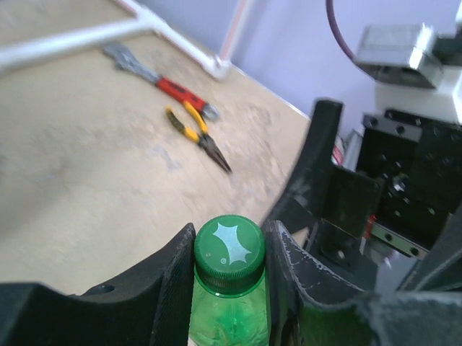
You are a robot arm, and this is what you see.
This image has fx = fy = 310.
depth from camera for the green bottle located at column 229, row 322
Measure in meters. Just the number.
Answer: 0.128
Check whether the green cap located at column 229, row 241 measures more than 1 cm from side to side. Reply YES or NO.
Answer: YES
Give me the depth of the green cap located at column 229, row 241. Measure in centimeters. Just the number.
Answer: 12.2
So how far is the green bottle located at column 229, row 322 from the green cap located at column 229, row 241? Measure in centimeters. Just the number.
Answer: 3.6
